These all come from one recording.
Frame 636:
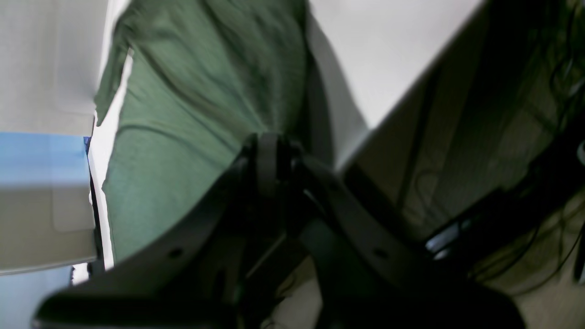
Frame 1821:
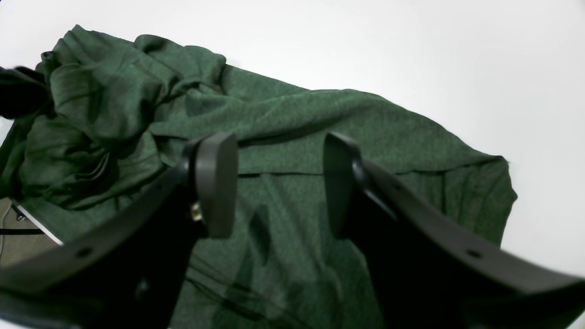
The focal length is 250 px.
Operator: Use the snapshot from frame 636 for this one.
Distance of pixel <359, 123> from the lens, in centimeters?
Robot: around 14.9 cm
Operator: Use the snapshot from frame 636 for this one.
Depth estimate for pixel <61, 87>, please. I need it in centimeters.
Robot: around 68.8 cm
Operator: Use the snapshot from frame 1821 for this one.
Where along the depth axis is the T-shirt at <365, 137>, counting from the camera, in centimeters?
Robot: around 20.1 cm
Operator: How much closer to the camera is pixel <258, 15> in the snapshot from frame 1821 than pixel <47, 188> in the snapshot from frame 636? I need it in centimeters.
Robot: 52.8 cm
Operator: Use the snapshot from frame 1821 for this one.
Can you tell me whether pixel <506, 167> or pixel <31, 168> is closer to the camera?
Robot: pixel <506, 167>
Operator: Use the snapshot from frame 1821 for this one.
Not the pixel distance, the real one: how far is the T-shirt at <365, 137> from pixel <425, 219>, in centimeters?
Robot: around 14.3 cm
